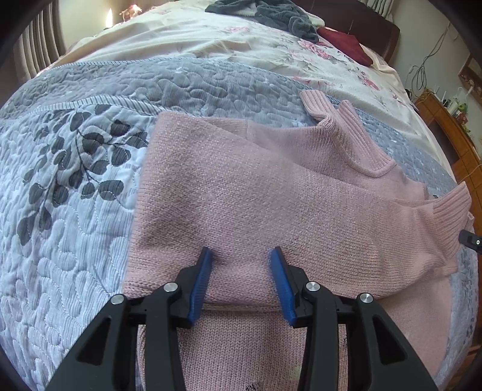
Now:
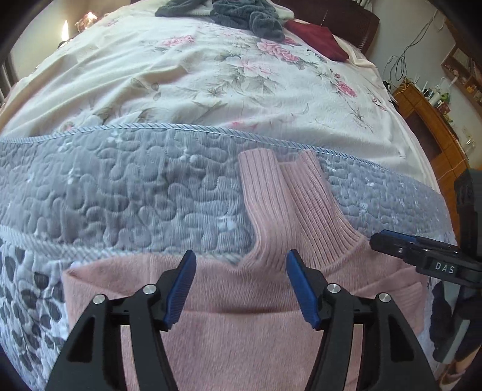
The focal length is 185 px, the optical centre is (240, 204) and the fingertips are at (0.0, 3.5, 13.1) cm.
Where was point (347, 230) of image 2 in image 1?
[381, 153]
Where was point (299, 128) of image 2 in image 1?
[338, 90]
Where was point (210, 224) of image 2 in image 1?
[286, 121]
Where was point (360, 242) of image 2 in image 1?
[391, 162]
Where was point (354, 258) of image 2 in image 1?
[389, 173]
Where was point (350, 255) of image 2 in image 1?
[386, 169]
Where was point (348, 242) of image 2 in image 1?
[383, 160]
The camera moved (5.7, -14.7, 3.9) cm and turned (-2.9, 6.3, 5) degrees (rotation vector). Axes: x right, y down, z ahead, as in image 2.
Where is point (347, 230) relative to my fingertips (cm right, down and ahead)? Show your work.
Same point in image 1: (381, 153)
Lens distortion: too large to triangulate
Depth by eye ≈ 20.8 cm
Right of the camera ≈ 13.7 cm
Down from the camera ≈ 3.3 cm
Offset = (right, down, depth) − fingertips = (13.7, 3.3, 20.8) − (0.0, 3.5, 13.1) = (13.7, -0.2, 7.7) cm
Between the fingers? no
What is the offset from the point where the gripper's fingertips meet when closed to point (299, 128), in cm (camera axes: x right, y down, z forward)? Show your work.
Same point in image 1: (338, 90)
Lens distortion: too large to triangulate
Depth by eye ≈ 25.6 cm
Right of the camera ≈ 9.0 cm
Down from the camera ≈ -11.7 cm
Offset = (right, down, depth) − fingertips = (9.0, -11.7, 25.6) − (0.0, 3.5, 13.1) = (9.0, -15.2, 12.5) cm
Between the fingers? no
